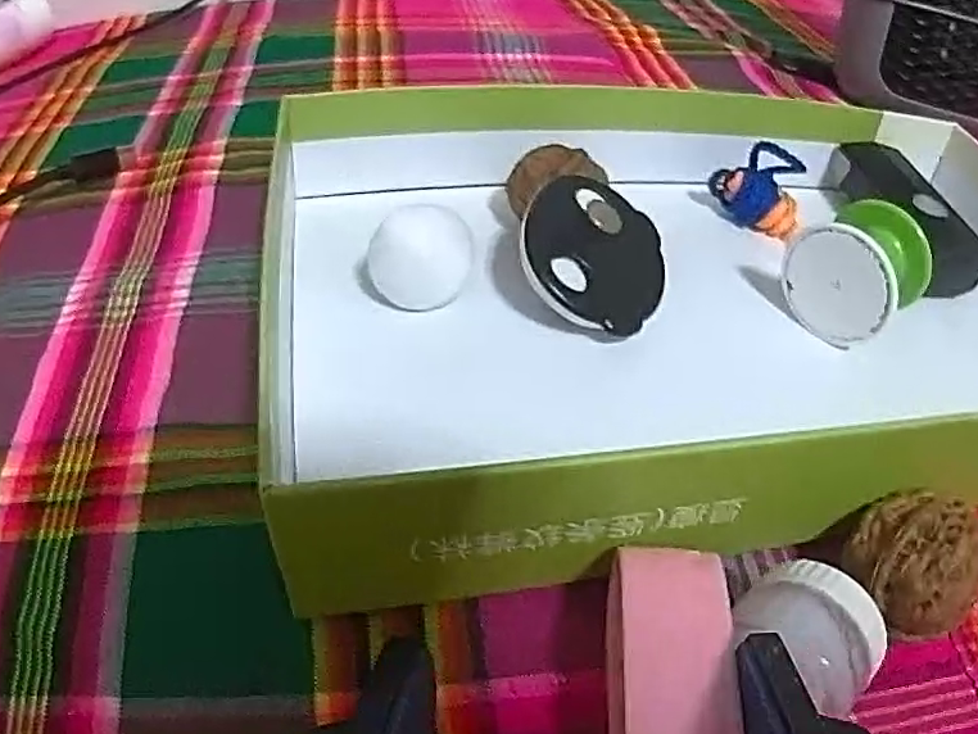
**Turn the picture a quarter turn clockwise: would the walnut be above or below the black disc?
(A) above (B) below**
B

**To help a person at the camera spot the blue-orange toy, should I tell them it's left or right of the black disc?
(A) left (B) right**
B

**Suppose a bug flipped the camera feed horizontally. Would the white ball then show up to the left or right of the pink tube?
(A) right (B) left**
A

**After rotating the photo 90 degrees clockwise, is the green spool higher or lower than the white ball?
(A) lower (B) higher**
A

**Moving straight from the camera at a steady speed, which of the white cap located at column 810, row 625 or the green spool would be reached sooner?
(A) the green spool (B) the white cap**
B

